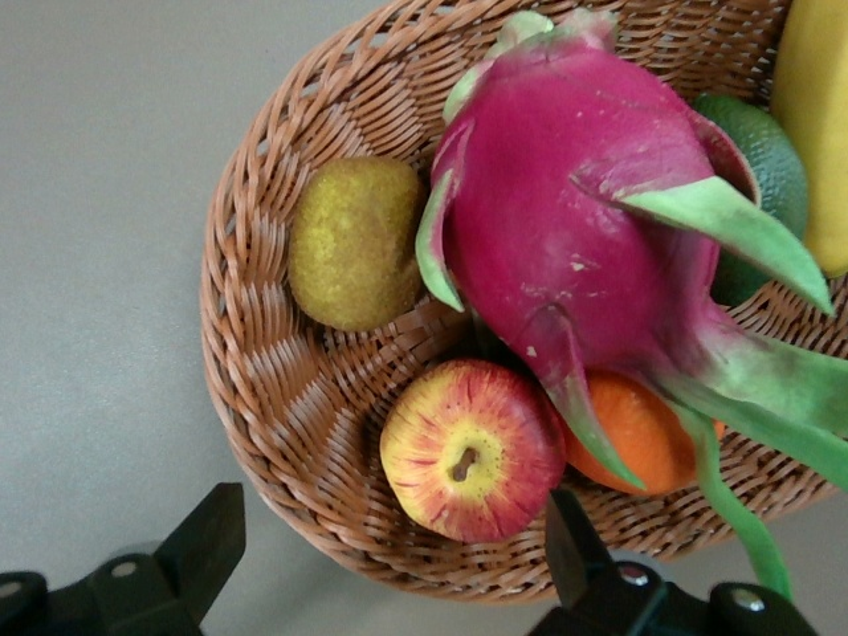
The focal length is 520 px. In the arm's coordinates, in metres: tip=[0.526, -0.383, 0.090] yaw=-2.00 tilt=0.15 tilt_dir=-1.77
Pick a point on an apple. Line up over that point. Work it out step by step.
Apple: pixel (472, 449)
Where the gripper would land: (390, 490)
Offset right in the picture: about 0.030 m
Offset up in the picture: about 0.014 m
Picture right, in the arm's axes = (cos(yaw), sin(yaw)) = (cos(-2.00), sin(-2.00)) = (-0.416, -0.909)
Picture up, in the arm's axes = (-sin(yaw), cos(yaw)) = (0.909, -0.416)
Move = offset right * picture right + offset up * picture up = 0.030 * (-0.416, -0.909) + 0.014 * (0.909, -0.416) = (0.000, -0.033) m
Target = tip + move = (0.526, -0.383) + (0.000, -0.033) = (0.526, -0.416) m
Length of the move = sqrt(0.000^2 + (-0.033)^2) = 0.033 m
Lined up before the move (within 0.02 m)? 0.033 >= 0.02, so no
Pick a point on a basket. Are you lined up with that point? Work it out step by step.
Basket: pixel (293, 398)
Where the gripper would land: (390, 490)
Offset right in the picture: about -0.036 m
Offset up in the picture: about 0.032 m
Picture right, in the arm's axes = (cos(yaw), sin(yaw)) = (cos(-2.00), sin(-2.00)) = (-0.416, -0.909)
Picture up, in the arm's axes = (-sin(yaw), cos(yaw)) = (0.909, -0.416)
Move = offset right * picture right + offset up * picture up = -0.036 * (-0.416, -0.909) + 0.032 * (0.909, -0.416) = (0.044, 0.019) m
Target = tip + move = (0.526, -0.383) + (0.044, 0.019) = (0.570, -0.364) m
Length of the move = sqrt(0.044^2 + 0.019^2) = 0.048 m
Lined up (within 0.02 m)? 0.048 >= 0.02, so no
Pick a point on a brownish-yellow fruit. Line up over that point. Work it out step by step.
Brownish-yellow fruit: pixel (357, 240)
Where the gripper would land: (390, 490)
Offset right in the picture: about -0.010 m
Offset up in the picture: about 0.091 m
Picture right, in the arm's axes = (cos(yaw), sin(yaw)) = (cos(-2.00), sin(-2.00)) = (-0.416, -0.909)
Picture up, in the arm's axes = (-sin(yaw), cos(yaw)) = (0.909, -0.416)
Move = offset right * picture right + offset up * picture up = -0.010 * (-0.416, -0.909) + 0.091 * (0.909, -0.416) = (0.087, -0.029) m
Target = tip + move = (0.526, -0.383) + (0.087, -0.029) = (0.613, -0.412) m
Length of the move = sqrt(0.087^2 + (-0.029)^2) = 0.092 m
Lined up before the move (within 0.02 m)? 0.092 >= 0.02, so no
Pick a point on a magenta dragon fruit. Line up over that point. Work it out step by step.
Magenta dragon fruit: pixel (571, 213)
Where the gripper would land: (390, 490)
Offset right in the picture: about 0.052 m
Offset up in the picture: about 0.094 m
Picture right, in the arm's axes = (cos(yaw), sin(yaw)) = (cos(-2.00), sin(-2.00)) = (-0.416, -0.909)
Picture up, in the arm's axes = (-sin(yaw), cos(yaw)) = (0.909, -0.416)
Move = offset right * picture right + offset up * picture up = 0.052 * (-0.416, -0.909) + 0.094 * (0.909, -0.416) = (0.064, -0.086) m
Target = tip + move = (0.526, -0.383) + (0.064, -0.086) = (0.590, -0.469) m
Length of the move = sqrt(0.064^2 + (-0.086)^2) = 0.107 m
Lined up before the move (within 0.02 m)? 0.107 >= 0.02, so no
